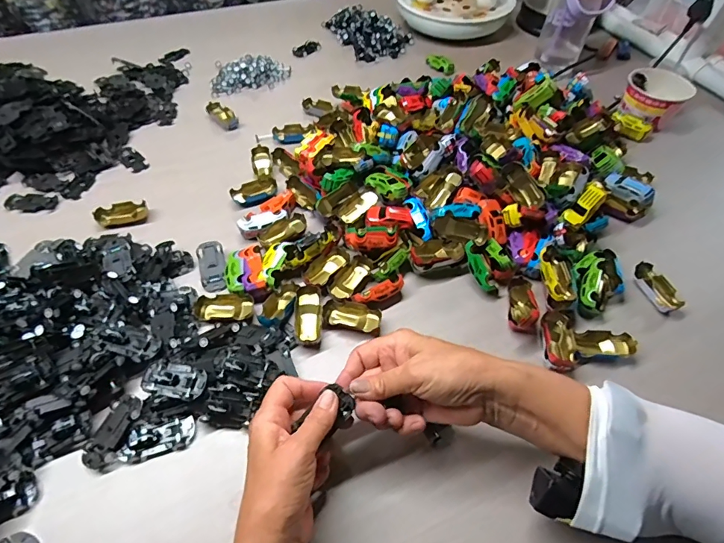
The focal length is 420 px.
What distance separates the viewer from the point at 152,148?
2.133ft

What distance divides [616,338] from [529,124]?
1.065 feet

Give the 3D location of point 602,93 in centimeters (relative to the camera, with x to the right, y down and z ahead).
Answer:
(44.6, -33.0, 78.0)

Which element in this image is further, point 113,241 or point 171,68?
point 171,68

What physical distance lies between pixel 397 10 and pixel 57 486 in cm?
99.2

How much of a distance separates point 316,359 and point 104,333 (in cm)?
20.6

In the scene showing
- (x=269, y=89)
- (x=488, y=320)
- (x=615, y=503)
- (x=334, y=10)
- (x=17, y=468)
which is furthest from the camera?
(x=334, y=10)

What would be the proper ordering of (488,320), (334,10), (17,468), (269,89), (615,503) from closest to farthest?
(615,503) → (17,468) → (488,320) → (269,89) → (334,10)

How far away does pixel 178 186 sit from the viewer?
0.603 metres

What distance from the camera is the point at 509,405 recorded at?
0.329 meters

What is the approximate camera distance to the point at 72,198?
57.9 cm

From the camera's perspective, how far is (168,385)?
1.282ft

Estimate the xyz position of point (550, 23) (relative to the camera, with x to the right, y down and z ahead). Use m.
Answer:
(0.347, -0.457, 0.774)

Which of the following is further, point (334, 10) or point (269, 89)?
point (334, 10)

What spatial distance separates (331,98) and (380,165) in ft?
0.655

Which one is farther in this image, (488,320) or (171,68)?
(171,68)

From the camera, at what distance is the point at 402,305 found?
1.623 ft

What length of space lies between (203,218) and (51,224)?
7.68 inches

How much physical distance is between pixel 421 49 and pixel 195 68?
1.469 ft

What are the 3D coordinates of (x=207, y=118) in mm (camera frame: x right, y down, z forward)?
(-256, -253, 697)

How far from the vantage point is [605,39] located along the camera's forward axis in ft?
2.930

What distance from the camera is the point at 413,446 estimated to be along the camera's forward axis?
15.41 inches

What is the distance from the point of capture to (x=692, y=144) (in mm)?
648
